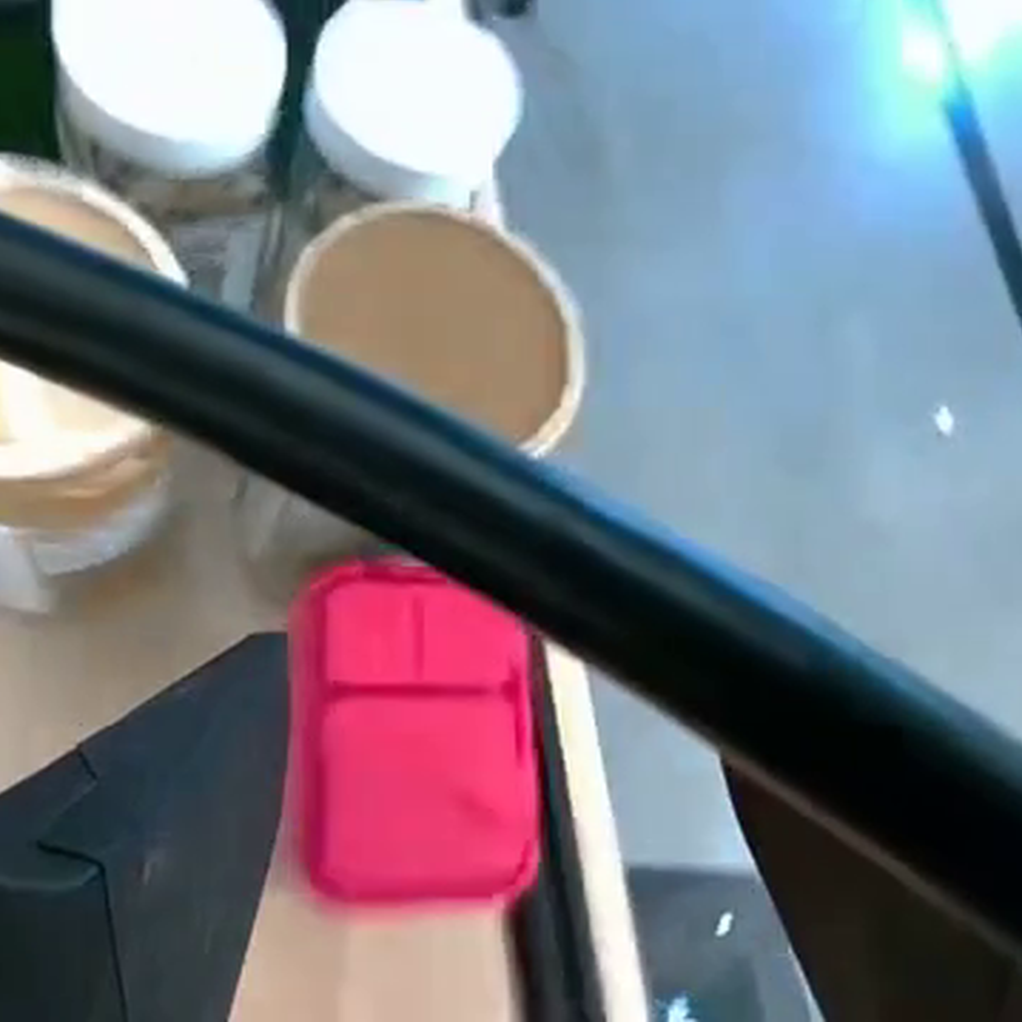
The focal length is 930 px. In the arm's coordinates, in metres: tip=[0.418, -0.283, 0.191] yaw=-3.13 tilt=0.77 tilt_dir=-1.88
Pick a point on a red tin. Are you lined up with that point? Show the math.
Red tin: at (417, 721)
Going straight down, the gripper lands at: (363, 743)
Offset right in the picture ≈ 0.011 m
Offset up in the picture ≈ 0.005 m
Picture right, in the arm's axes = (cos(yaw), sin(yaw)) = (cos(-3.13), sin(-3.13)) = (-1.000, -0.012)
Picture up, in the arm's axes = (-sin(yaw), cos(yaw)) = (0.012, -1.000)
Move = offset right × picture right + offset up × picture up = 0.011 × (-1.000, -0.012) + 0.005 × (0.012, -1.000) = (-0.011, -0.005) m
New position = tip + move = (0.418, -0.283) + (-0.011, -0.005) = (0.407, -0.288) m
Distance to move = √((-0.011)² + (-0.005)²) = 0.012 m
Lined up (within 0.02 m)? 0.012 < 0.02, so yes
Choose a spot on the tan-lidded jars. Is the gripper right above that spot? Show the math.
Tan-lidded jars: at (431, 325)
Going straight down, the gripper lands at: (363, 743)
Offset right in the picture ≈ 0.004 m
Offset up in the picture ≈ 0.072 m
Picture right, in the arm's axes = (cos(yaw), sin(yaw)) = (cos(-3.13), sin(-3.13)) = (-1.000, -0.012)
Picture up, in the arm's axes = (-sin(yaw), cos(yaw)) = (0.012, -1.000)
Move = offset right × picture right + offset up × picture up = 0.004 × (-1.000, -0.012) + 0.072 × (0.012, -1.000) = (-0.003, -0.072) m
New position = tip + move = (0.418, -0.283) + (-0.003, -0.072) = (0.415, -0.355) m
Distance to move = √((-0.003)² + (-0.072)²) = 0.072 m
Lined up (within 0.02 m)? 0.072 ≥ 0.02, so no
